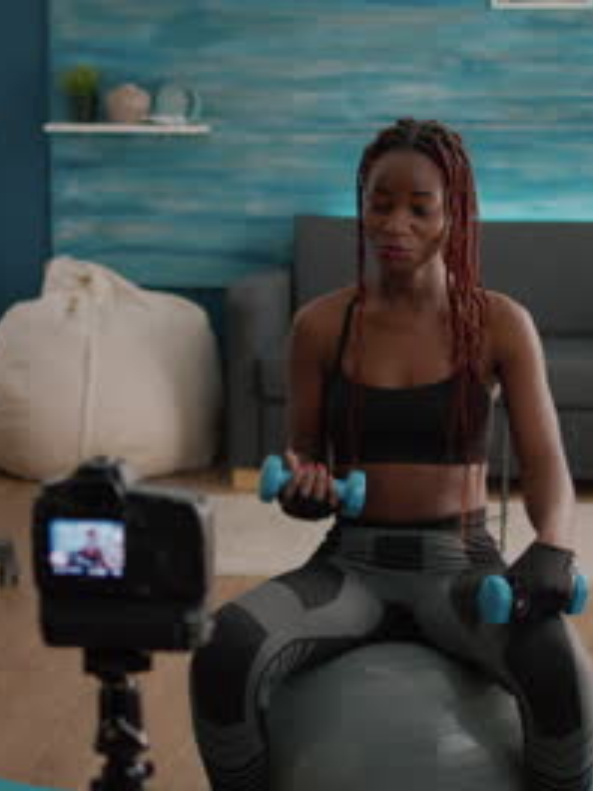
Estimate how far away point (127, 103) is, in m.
5.957
